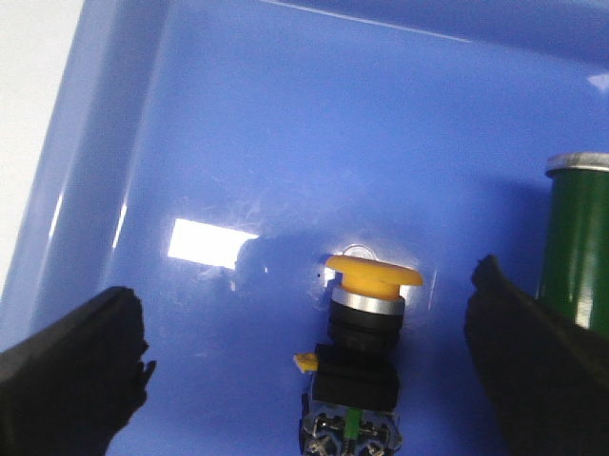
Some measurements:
How far away is the blue bin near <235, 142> from the hand's fingertips?
about 11.0 cm
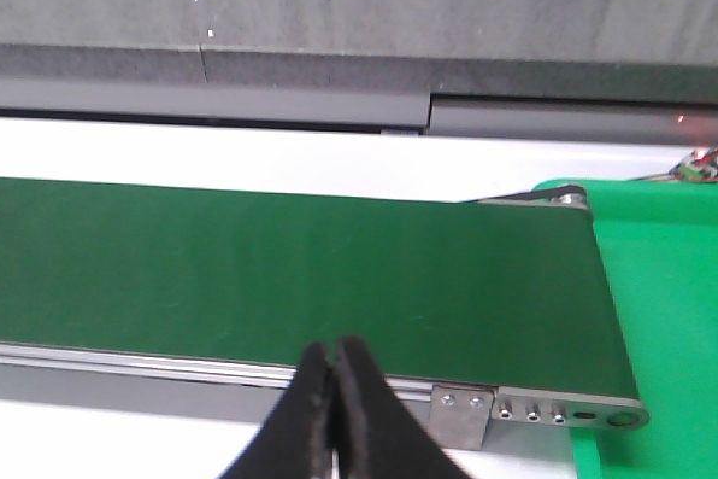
How far away is the metal bracket near <459, 412> from the hand's fingertips?
about 23.9 cm
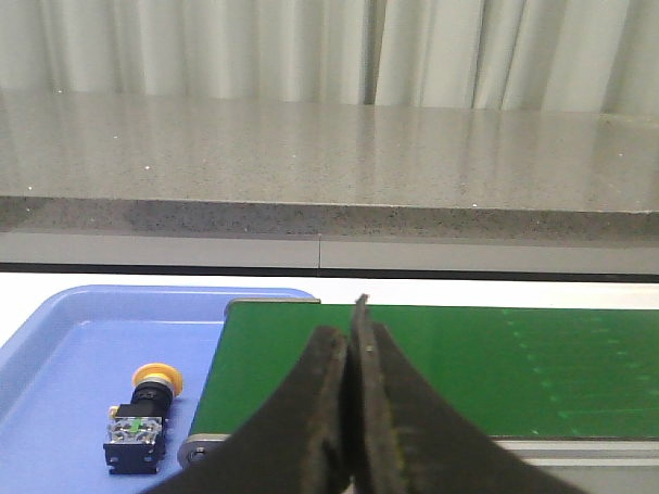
How far away is the blue tray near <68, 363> from the hand's fingertips?
about 43.2 cm
